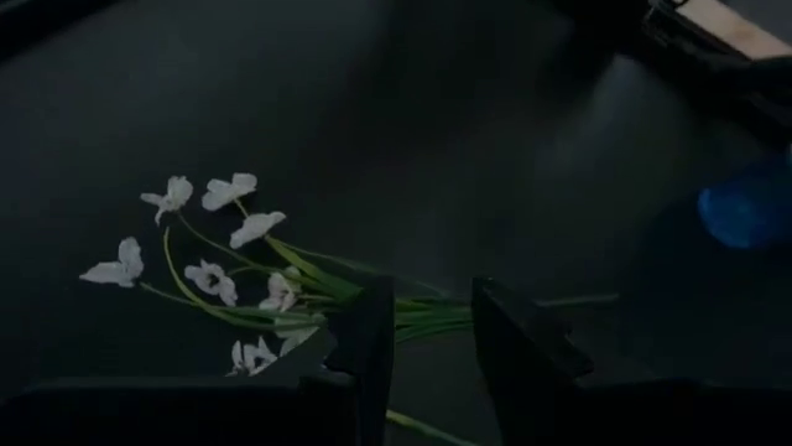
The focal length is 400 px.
**Question:** In the camera image, the white bloom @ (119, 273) is absent from which side of the blue vase: left or right?
**Answer:** right

**Question:** Suppose the photo is turned upside down. Does the blue vase end up nearer the bottom than the white bloom?
**Answer:** yes

**Question:** Of the two ends of the x-interval covering the blue vase and the white bloom, which, right or left, is set by the blue vase?
**Answer:** right

**Question:** In standard image coordinates, where y grows downward, which of the blue vase or the white bloom has the smaller y value?
**Answer:** the blue vase

